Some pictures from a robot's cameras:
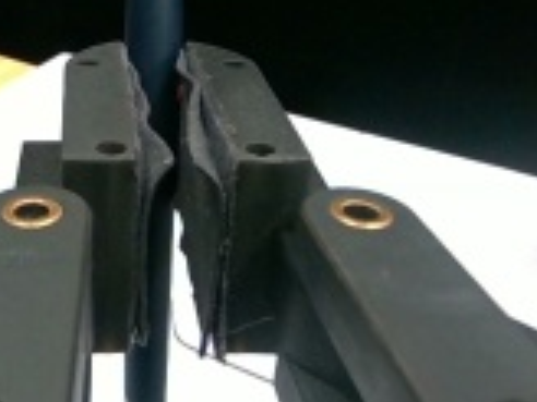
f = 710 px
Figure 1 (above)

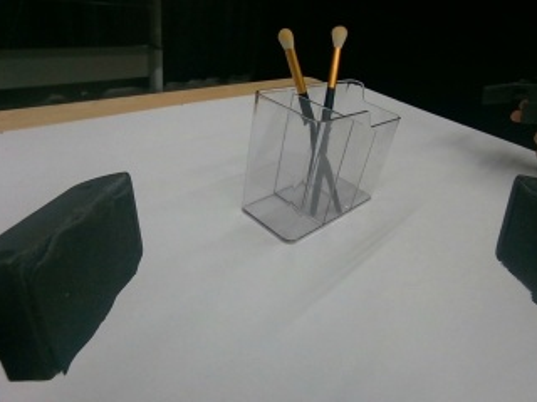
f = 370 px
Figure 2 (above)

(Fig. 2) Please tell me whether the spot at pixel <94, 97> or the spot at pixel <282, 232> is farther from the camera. spot at pixel <94, 97>
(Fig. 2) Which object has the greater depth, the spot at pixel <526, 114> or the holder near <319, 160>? spot at pixel <526, 114>
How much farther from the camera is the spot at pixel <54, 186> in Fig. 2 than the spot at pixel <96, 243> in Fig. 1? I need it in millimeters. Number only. 222
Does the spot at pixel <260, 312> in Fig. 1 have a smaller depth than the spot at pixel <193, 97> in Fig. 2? yes
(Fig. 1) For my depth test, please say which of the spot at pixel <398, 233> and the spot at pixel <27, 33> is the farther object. spot at pixel <27, 33>
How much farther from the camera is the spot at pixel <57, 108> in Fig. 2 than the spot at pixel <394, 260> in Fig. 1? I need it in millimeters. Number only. 402
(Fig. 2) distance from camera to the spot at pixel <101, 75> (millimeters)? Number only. 1778
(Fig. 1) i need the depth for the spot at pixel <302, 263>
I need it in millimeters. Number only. 79
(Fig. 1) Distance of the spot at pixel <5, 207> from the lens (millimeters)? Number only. 71
